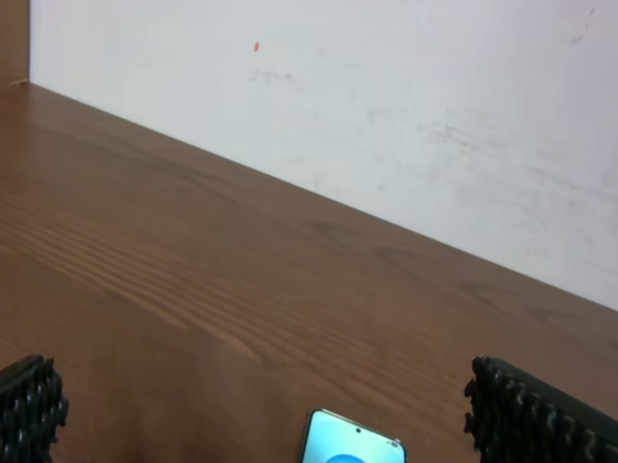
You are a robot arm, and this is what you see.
does the camera sit more than 30cm from the point at 525,40
Answer yes or no.
=> yes
Order the point at 162,293 and the point at 487,118 by distance to the camera: which is closest?
=> point at 162,293
the depth at the point at 576,64? [cm] Number only.
=> 51.3
Tell me the distance from the viewpoint to the point at 59,323. [cm] Number only.
=> 28.1
i need the depth for the point at 437,381
[cm] Number only.
=> 37.1
Looking at this photo, what's the depth of the point at 193,300? [cm] Number only.
=> 34.9
Judging from the image, how far is the point at 162,293 from the point at 437,381? [cm] Number only.
=> 24.7
Measure how far the point at 59,323 and the point at 576,64 are from each other. [cm] Number only.
=> 59.9
